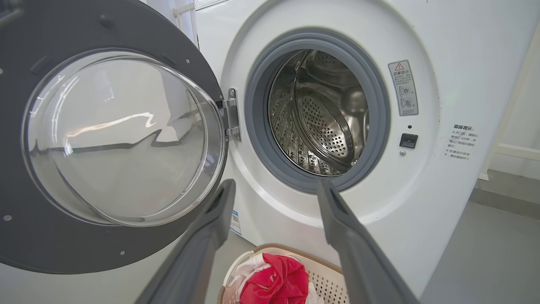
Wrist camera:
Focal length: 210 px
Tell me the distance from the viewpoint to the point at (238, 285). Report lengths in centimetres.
51.3
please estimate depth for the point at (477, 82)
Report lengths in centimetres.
24.8
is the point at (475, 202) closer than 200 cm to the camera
yes
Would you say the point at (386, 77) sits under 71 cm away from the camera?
yes
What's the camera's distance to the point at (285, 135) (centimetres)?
81.7
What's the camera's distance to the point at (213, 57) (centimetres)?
52.9
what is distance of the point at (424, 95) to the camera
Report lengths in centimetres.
30.1
